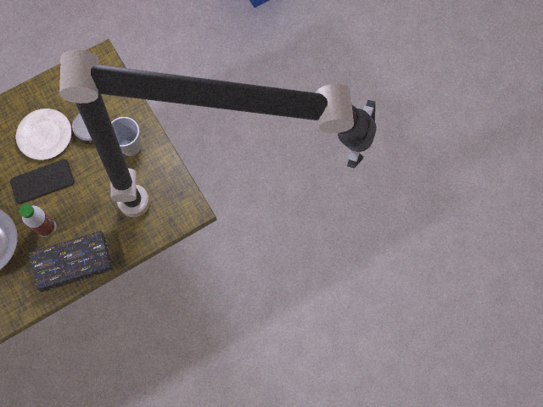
Input: Checking: how far is the spot at [358, 20] from my camera right now in meters?
Output: 2.87
Input: Checking: how far is the plate near [43, 134] from my camera right now in meters?
Output: 1.78
Input: Checking: how far is the spot at [137, 195] from my camera right now in meters?
Output: 1.65
Input: Checking: how far is the cup near [127, 135] from my camera right now in meters?
Output: 1.77
Input: Checking: how far is the bottle near [37, 220] from my camera right now in meters?
Output: 1.60
